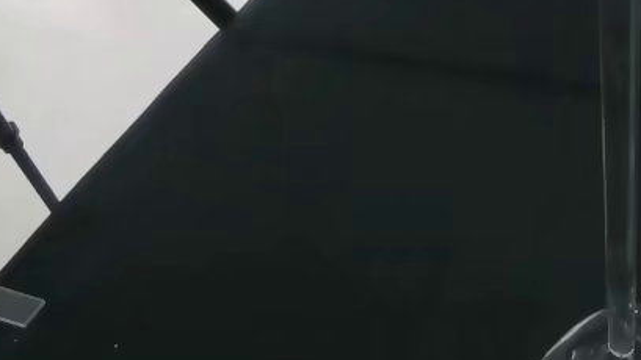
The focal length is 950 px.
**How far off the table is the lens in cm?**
38.6 cm

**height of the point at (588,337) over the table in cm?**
8.9 cm

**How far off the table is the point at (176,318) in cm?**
0.0 cm

